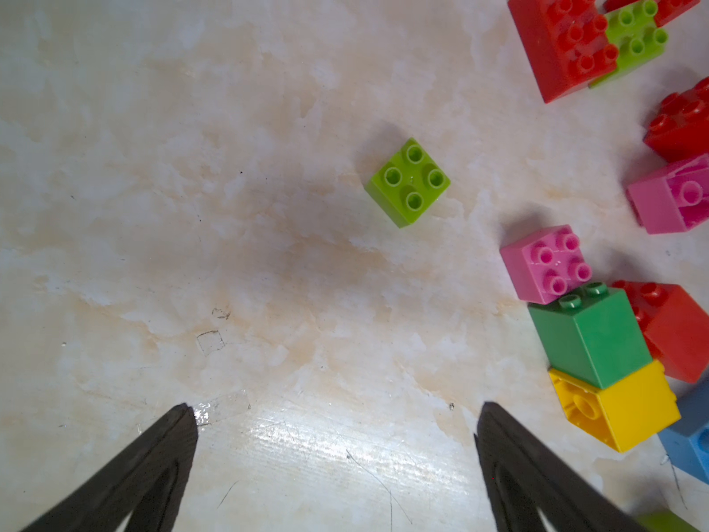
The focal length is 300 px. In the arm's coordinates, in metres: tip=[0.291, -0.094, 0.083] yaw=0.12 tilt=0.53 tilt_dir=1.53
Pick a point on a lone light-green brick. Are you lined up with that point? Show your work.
Lone light-green brick: at (410, 181)
Where the gripper would land: (320, 357)
Gap right in the image ≈ 0.046 m
Gap up in the image ≈ 0.088 m
Image right, in the arm's axes = (cos(yaw), sin(yaw)) = (cos(0.12), sin(0.12)) = (0.993, 0.120)
Image up, in the arm's axes = (-sin(yaw), cos(yaw)) = (-0.120, 0.993)
Move = gap right × image right + gap up × image up = 0.046 × (0.993, 0.120) + 0.088 × (-0.120, 0.993) = (0.035, 0.093) m
Goal = tip + move = (0.291, -0.094) + (0.035, 0.093) = (0.326, -0.001) m
Length of the move = √(0.035² + 0.093²) = 0.099 m
Lined up (within 0.02 m)? 0.099 ≥ 0.02, so no
